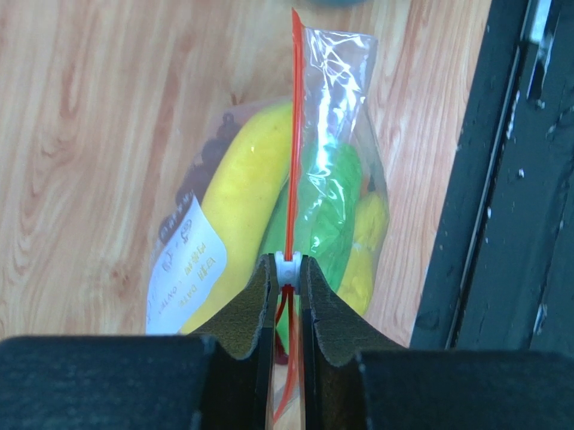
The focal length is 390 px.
Please estimate how far the yellow banana seen at (250, 175) lies from the white slider seen at (289, 267). (Unit: inches)
3
dist pixel (319, 132) to pixel (445, 122) in inches?
9
What is the distance between the camera and the yellow banana seen at (250, 175) in inches?
8
What's the straight distance from pixel (549, 36) over to pixel (62, 41) in inches?
18
the camera and the white slider seen at (289, 267) less than 10 inches apart?
yep
How far is pixel (309, 94) to pixel (512, 40) in inches?
11
Depth reading at pixel (549, 36) in inches?
13
